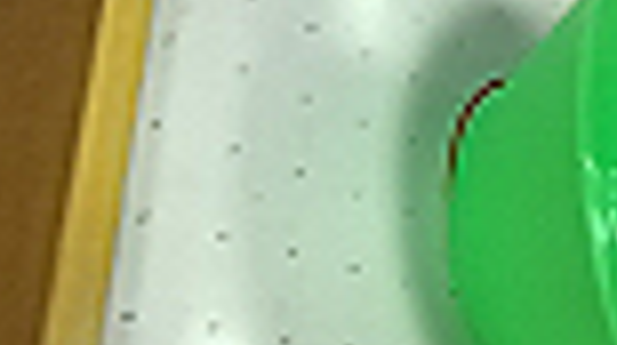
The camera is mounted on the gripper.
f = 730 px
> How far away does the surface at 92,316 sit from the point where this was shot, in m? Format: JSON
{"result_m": 0.157}
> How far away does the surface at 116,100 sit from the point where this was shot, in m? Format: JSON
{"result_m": 0.171}
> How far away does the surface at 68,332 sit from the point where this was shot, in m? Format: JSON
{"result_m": 0.153}
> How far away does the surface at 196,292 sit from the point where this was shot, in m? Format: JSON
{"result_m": 0.194}
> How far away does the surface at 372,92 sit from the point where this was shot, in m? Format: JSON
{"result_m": 0.256}
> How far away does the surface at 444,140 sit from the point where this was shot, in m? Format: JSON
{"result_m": 0.277}
